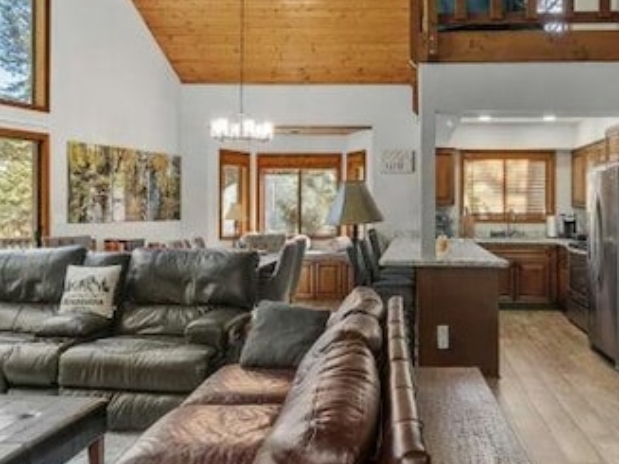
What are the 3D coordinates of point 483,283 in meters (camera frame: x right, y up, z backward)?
(1.29, -0.38, -4.84)

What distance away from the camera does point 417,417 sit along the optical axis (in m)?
1.60

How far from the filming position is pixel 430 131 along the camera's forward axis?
5015 millimetres

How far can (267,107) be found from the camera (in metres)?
9.29

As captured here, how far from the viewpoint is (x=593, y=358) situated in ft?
18.0

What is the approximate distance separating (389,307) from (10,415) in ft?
5.48

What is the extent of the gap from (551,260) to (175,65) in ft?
18.2

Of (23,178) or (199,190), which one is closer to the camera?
(23,178)

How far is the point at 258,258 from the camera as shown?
4.72 metres

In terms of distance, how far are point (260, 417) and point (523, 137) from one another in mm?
6891

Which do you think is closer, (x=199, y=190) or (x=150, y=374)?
(x=150, y=374)

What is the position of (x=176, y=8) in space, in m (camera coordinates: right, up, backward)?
(-1.57, 2.70, -8.36)

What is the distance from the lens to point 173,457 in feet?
7.68

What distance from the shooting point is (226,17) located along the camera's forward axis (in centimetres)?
841

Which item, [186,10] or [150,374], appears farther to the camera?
[186,10]

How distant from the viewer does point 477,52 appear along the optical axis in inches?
192

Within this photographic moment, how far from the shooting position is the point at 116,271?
4.65m

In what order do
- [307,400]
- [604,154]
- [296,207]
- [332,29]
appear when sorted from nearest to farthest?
[307,400]
[604,154]
[332,29]
[296,207]

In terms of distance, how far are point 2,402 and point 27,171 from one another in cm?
419

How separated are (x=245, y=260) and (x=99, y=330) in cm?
101

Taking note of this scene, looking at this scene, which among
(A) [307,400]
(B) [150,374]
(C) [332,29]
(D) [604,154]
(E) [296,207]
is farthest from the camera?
(E) [296,207]

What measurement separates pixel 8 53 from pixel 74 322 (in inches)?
141

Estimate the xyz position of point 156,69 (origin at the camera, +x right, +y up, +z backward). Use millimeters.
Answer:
(-1923, 2081, -8865)
